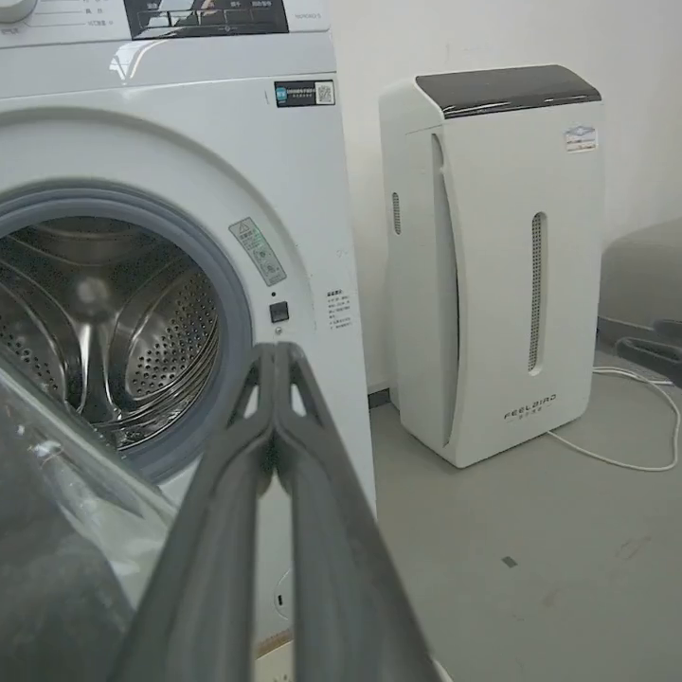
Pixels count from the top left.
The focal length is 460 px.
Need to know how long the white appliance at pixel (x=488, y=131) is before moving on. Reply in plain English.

The span of the white appliance at pixel (x=488, y=131) along its longest direction is 0.734m.

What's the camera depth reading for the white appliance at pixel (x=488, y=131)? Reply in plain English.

The white appliance at pixel (x=488, y=131) sits 0.747m from the camera.

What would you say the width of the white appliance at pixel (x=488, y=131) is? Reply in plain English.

Side to side, the width of the white appliance at pixel (x=488, y=131) is about 0.413m.

